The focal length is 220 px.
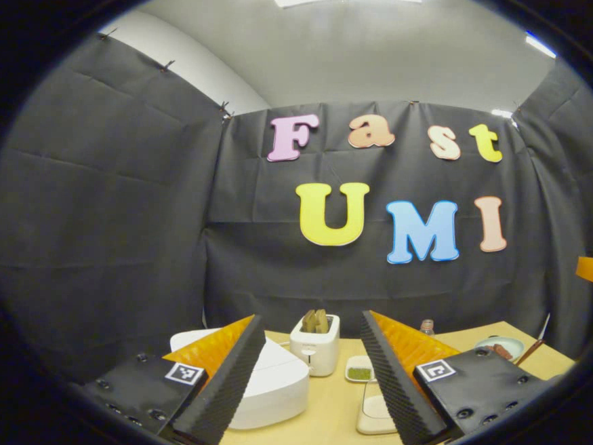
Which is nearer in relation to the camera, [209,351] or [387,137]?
[209,351]

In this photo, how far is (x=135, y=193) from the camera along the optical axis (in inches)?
30.01

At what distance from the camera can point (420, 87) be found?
1.825 m

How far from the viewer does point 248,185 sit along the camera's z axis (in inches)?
45.68

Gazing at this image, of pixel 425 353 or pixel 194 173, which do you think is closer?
pixel 425 353

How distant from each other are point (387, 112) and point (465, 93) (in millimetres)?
1908

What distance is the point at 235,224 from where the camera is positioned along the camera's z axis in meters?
1.118

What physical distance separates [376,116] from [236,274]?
4.038ft

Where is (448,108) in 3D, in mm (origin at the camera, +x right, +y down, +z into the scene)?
(918, -805, 912)

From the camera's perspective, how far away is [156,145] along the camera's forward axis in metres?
0.853

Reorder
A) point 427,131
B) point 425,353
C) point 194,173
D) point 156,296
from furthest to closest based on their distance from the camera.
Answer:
point 194,173 > point 427,131 > point 156,296 > point 425,353

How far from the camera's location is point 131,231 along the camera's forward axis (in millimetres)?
741

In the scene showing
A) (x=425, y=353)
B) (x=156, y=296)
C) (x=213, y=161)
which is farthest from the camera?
(x=213, y=161)

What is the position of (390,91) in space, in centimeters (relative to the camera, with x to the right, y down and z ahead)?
(115.6, -190.4, 208.2)

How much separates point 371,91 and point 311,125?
1.887m

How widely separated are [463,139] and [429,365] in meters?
1.311

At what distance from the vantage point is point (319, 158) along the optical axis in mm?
1069

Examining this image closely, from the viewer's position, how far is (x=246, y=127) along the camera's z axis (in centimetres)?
128.6

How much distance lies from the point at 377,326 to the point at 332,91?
312.6 centimetres

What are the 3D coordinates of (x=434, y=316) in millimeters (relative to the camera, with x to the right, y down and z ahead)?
(625, 494, 757)

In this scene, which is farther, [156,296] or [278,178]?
[278,178]

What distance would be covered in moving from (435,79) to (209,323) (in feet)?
10.913

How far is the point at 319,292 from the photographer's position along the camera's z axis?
92.9 cm
